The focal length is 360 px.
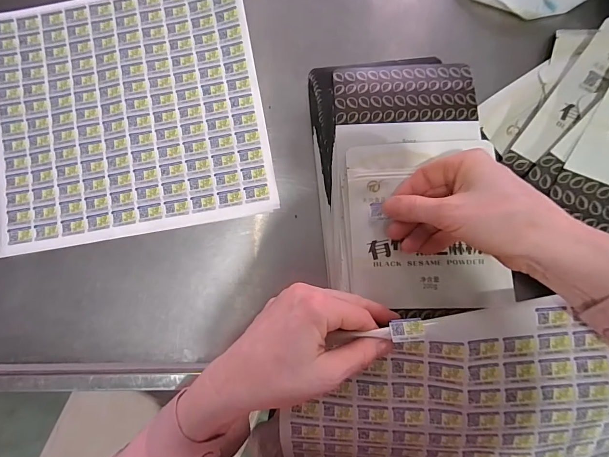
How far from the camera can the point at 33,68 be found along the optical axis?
1.196 feet

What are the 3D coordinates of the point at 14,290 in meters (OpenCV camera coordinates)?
(-0.313, 0.067, 0.351)

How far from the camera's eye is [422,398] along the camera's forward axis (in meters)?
0.305

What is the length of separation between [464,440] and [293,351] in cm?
16.8

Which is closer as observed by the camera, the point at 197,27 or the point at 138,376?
the point at 138,376

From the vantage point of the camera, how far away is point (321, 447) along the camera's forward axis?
0.322 metres

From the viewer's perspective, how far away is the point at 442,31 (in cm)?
39.0

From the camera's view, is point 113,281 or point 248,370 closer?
point 248,370

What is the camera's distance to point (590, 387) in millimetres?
307

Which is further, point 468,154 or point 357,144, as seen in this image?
point 357,144

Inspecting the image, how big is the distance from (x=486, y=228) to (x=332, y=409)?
0.190 metres

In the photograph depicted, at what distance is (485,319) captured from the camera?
0.978 feet

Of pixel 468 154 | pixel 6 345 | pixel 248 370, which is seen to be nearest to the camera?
pixel 248 370

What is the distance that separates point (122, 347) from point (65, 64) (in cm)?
31.9

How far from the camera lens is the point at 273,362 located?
0.249m

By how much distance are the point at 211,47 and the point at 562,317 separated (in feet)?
1.344

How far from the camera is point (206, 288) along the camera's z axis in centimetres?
35.3

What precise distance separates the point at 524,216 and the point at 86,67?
0.442 meters

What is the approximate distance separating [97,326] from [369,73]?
381 millimetres

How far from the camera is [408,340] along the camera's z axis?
28.7cm

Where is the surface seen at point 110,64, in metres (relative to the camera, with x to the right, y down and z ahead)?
(-0.220, -0.184, 0.369)

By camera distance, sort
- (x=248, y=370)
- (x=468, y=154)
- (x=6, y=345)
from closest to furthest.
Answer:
(x=248, y=370), (x=468, y=154), (x=6, y=345)

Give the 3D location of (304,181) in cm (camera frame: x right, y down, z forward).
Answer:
(-0.3, -4.9, 36.7)
